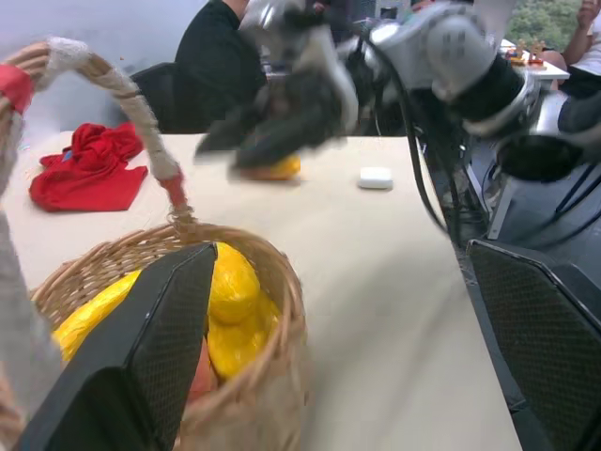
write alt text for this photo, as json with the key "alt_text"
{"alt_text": "a wicker basket with yellow items inside on a pale table, with a red cloth behind it and a blurry robot arm overhead"}

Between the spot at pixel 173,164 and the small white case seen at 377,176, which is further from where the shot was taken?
The small white case seen at 377,176 is more distant.

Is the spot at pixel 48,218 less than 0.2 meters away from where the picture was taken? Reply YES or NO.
NO.

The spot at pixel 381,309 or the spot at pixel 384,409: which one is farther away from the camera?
The spot at pixel 381,309 is farther.

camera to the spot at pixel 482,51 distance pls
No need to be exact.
The depth is 0.28 meters.

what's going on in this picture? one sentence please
a gripper's dark fingers reach over a pale table with a wicker basket of yellow items, while another robot arm hangs blurred in the background near a red cloth and a small white object.

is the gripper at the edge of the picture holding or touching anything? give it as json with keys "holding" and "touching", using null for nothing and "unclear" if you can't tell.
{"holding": null, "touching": "unclear"}

